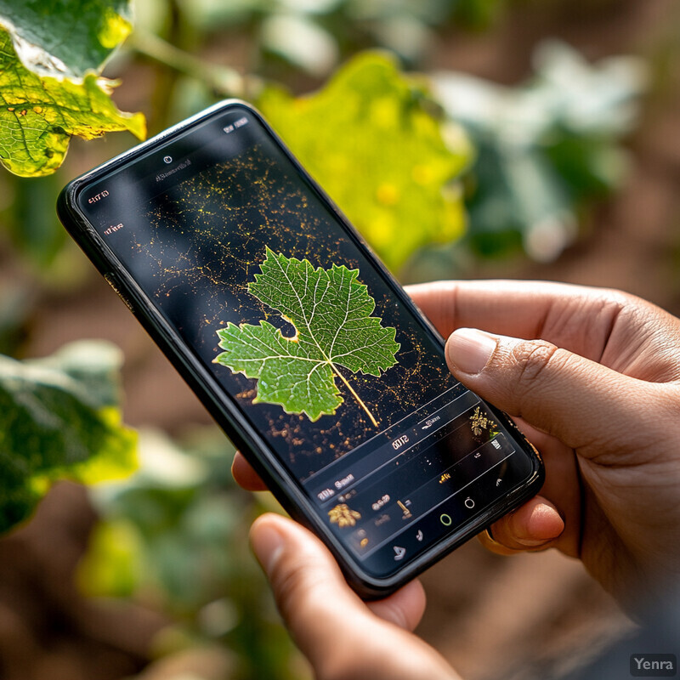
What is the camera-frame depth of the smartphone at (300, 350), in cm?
37.5
